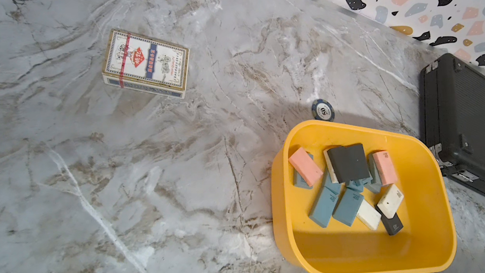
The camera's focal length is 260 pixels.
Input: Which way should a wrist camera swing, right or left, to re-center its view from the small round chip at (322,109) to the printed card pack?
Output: left
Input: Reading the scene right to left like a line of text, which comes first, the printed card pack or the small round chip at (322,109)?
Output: the small round chip
